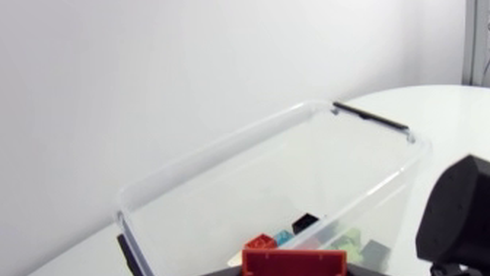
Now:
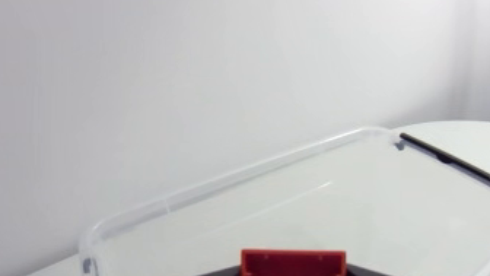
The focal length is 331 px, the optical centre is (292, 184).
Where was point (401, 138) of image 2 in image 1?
[333, 103]
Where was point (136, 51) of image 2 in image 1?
[122, 59]
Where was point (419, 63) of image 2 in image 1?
[367, 38]
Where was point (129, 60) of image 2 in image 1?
[117, 67]
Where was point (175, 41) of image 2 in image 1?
[153, 46]
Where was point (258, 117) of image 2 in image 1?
[228, 101]
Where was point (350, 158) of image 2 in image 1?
[298, 123]
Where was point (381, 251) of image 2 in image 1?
[333, 194]
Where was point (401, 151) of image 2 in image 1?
[335, 113]
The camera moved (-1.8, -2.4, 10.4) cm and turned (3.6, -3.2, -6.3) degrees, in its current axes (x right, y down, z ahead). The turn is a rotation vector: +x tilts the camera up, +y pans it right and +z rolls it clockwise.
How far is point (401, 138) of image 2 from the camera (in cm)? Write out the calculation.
Same point in image 1: (333, 103)
Lens distortion: too large to triangulate
Depth: about 28.5 cm
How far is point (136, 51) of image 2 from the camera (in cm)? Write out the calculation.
Same point in image 1: (122, 59)
Lens distortion: too large to triangulate
Depth: about 39.0 cm
